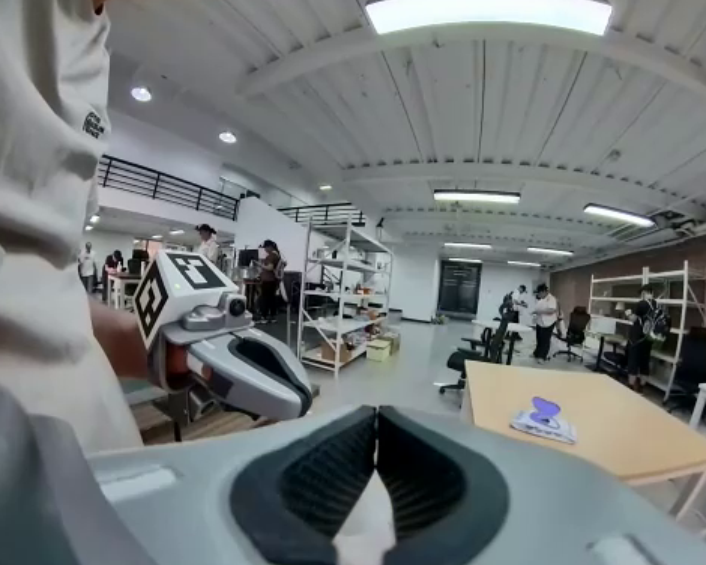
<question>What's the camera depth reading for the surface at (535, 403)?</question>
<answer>The surface at (535, 403) sits about 0.60 m away.</answer>
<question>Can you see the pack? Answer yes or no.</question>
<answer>Yes</answer>
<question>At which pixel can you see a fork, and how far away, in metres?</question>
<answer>I don't see any fork in this image.</answer>
